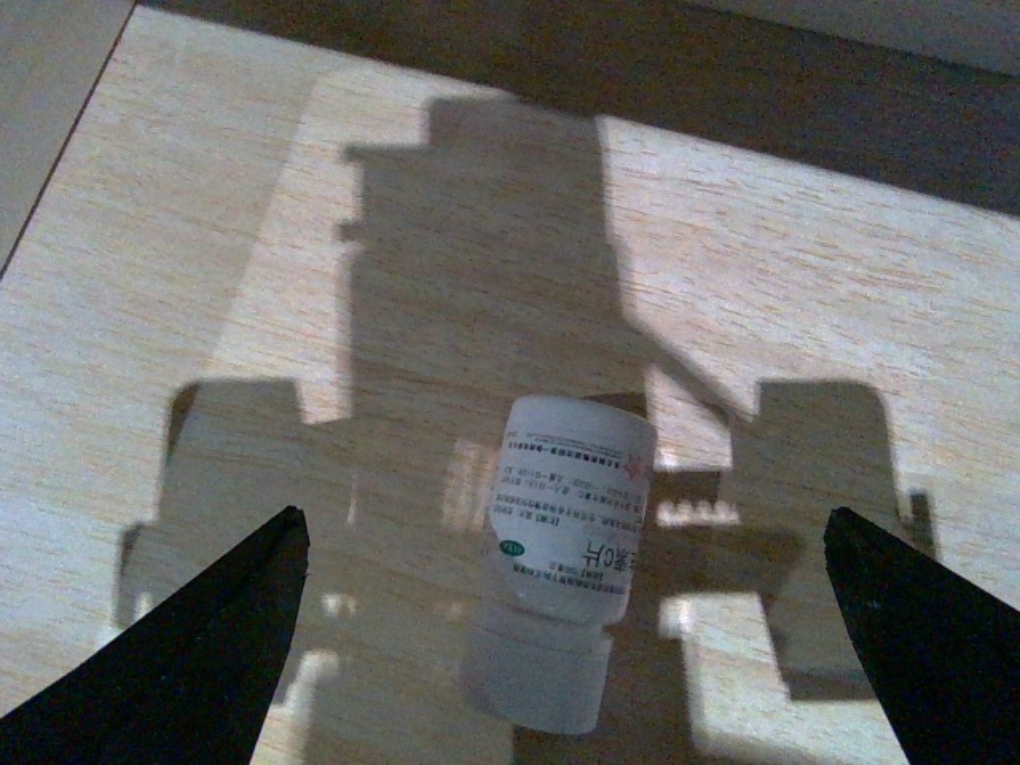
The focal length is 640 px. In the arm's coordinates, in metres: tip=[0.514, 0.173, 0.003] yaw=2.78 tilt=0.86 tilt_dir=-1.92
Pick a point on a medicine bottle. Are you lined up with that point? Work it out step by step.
Medicine bottle: pixel (566, 544)
Spot straight below the gripper: (555, 539)
Gap right in the image: about 0.002 m
Gap up in the image: about -0.002 m
Image right, in the arm's axes = (cos(yaw), sin(yaw)) = (cos(2.78), sin(2.78)) = (-0.935, 0.354)
Image up, in the arm's axes = (-sin(yaw), cos(yaw)) = (-0.354, -0.935)
Move = gap right * image right + gap up * image up = 0.002 * (-0.935, 0.354) + (-0.002) * (-0.354, -0.935) = (-0.001, 0.003) m
Goal = tip + move = (0.514, 0.173) + (-0.001, 0.003) = (0.513, 0.176) m
Distance to move = sqrt((-0.001)^2 + 0.003^2) = 0.003 m
Lined up (within 0.02 m)? 0.003 < 0.02, so yes
